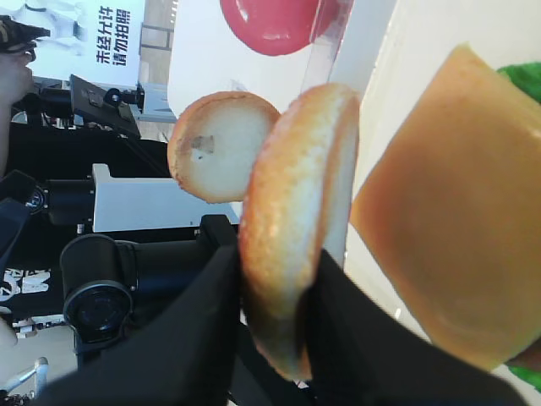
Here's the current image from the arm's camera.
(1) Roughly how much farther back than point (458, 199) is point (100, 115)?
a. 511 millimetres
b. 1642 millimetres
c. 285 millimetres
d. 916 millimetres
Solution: d
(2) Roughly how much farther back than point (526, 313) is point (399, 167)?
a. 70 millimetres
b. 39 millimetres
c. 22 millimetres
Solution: b
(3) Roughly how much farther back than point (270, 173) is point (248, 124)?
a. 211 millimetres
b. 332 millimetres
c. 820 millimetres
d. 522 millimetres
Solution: a
